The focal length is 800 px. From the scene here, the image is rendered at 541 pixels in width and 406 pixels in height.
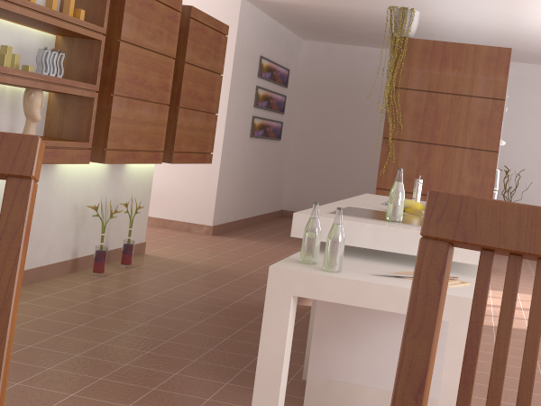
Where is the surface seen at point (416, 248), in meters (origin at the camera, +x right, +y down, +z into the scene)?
(0.58, 0.18, 3.18)

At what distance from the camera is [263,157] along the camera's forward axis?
32.7 ft

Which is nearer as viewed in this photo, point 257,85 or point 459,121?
point 459,121

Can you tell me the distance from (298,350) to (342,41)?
23.1 ft

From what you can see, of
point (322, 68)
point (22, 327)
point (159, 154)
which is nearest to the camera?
point (22, 327)

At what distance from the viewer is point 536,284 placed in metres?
0.86

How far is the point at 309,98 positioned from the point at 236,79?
282 centimetres

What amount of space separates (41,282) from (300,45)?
6607 mm

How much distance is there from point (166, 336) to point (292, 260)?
1.44 metres

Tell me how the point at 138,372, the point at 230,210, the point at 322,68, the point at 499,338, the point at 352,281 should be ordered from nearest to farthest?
the point at 499,338, the point at 352,281, the point at 138,372, the point at 230,210, the point at 322,68

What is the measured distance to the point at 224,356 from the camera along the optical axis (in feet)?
13.1

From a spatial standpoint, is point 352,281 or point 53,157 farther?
point 53,157

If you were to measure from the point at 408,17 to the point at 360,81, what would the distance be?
4883 millimetres

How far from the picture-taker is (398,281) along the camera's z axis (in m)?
2.85

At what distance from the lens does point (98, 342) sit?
13.2 ft

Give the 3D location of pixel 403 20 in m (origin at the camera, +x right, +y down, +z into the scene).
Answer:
(1.03, -1.41, 6.05)

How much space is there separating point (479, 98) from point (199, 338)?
3.00 m

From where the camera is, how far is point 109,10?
4.97 meters

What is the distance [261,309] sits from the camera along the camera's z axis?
5179 mm

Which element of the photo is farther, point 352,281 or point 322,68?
point 322,68

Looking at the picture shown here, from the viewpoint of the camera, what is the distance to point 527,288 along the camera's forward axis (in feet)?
24.2

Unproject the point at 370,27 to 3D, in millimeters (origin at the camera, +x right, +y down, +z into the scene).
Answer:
(1150, -2028, 9089)

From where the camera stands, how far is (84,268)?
578 cm
